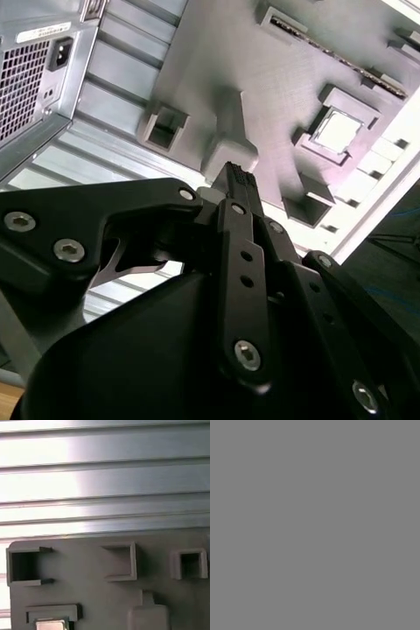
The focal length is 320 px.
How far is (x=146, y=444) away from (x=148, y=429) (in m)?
0.018

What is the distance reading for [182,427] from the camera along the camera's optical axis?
367 millimetres

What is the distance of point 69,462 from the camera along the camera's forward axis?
0.379m

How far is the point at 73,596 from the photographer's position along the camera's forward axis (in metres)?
0.355

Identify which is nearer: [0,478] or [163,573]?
[163,573]

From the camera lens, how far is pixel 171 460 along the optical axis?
365 mm

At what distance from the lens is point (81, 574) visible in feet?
1.170

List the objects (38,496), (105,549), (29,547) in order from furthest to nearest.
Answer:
(38,496), (105,549), (29,547)

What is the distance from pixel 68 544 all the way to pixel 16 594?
0.078m

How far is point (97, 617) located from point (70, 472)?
0.163 metres

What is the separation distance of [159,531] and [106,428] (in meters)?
0.131

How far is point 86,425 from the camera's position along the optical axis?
38.1cm

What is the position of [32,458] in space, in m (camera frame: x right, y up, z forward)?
(-0.080, 0.074, 0.385)

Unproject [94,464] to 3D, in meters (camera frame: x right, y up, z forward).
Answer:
(-0.011, 0.068, 0.376)

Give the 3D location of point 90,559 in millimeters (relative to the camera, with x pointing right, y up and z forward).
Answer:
(-15, -38, 357)

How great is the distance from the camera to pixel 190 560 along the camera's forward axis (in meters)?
0.331

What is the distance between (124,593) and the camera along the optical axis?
1.142 ft

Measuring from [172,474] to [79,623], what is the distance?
19.5 centimetres

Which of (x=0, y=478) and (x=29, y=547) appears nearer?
(x=29, y=547)

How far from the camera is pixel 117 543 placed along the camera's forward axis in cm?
31.8

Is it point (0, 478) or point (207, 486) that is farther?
point (0, 478)

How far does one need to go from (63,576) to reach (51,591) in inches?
0.80

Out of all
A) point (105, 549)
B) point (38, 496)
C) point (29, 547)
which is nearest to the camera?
point (29, 547)
